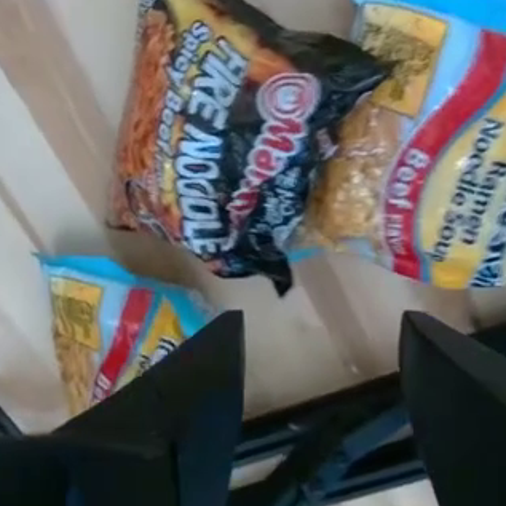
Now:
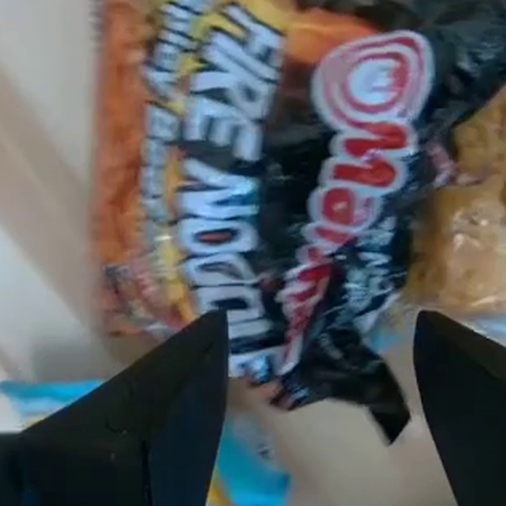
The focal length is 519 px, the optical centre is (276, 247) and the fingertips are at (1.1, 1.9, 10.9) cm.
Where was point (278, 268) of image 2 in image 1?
[229, 190]
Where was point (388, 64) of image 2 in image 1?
[295, 89]
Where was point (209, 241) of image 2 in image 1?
[192, 170]
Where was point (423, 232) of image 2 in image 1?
[319, 184]
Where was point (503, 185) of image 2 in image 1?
[363, 162]
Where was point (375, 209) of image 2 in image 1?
[282, 163]
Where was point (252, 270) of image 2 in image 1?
[214, 190]
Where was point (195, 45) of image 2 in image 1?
[197, 60]
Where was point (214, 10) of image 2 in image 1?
[210, 40]
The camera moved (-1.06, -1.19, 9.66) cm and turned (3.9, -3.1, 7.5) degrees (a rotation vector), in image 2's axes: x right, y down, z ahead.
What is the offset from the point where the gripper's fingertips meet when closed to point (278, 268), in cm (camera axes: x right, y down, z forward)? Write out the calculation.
Match in image 1: (229, 190)
Lens distortion: small
Without the rotation = (229, 190) rotated by (-3.9, 3.1, -7.5) degrees = (253, 230)
Parallax in y = 230 - 268 = -38 px
Pixels from centre = 230 - 247 = -17 px
Depth = (focal length * move down - pixels from centre * move ahead) / parallax = (519 * (-1.19) - (-17) * 9.66) / (-38) = (-617.61 - (-164.22)) / (-38) = -453.39 / (-38) = 11.9 cm
Right of the camera = (x - centre x) * depth / focal length = (278 - 276) * 11.9 / 519 = 0.0 cm
Down from the camera = (y - centre y) * depth / focal length = (268 - 247) * 11.9 / 519 = 0.5 cm
Offset = (right, down, depth) - fingertips = (0.0, 0.5, 11.9) - (1.1, 1.9, 10.9) = (-1.1, -1.4, 1.0) cm
Is that point where the fingertips would close? maybe
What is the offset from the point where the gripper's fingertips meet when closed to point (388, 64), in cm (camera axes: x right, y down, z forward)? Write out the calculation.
Match in image 1: (295, 89)
Lens distortion: small
Without the rotation = (295, 89) rotated by (-3.9, 3.1, -7.5) degrees = (304, 124)
Parallax in x = 304 - 388 = -84 px
Pixels from centre = 304 - 276 = 28 px
Depth = (focal length * move right - pixels from centre * move ahead) / parallax = (519 * (-1.06) - 28 * 9.66) / (-84) = (-550.14 - 270.48) / (-84) = -820.62 / (-84) = 9.8 cm
Right of the camera = (x - centre x) * depth / focal length = (388 - 276) * 9.8 / 519 = 2.1 cm
Down from the camera = (y - centre y) * depth / focal length = (64 - 247) * 9.8 / 519 = -3.5 cm
Offset = (right, down, depth) - fingertips = (2.1, -3.5, 9.8) - (1.1, 1.9, 10.9) = (1.0, -5.4, -1.1) cm
Is that point where the fingertips would close? no
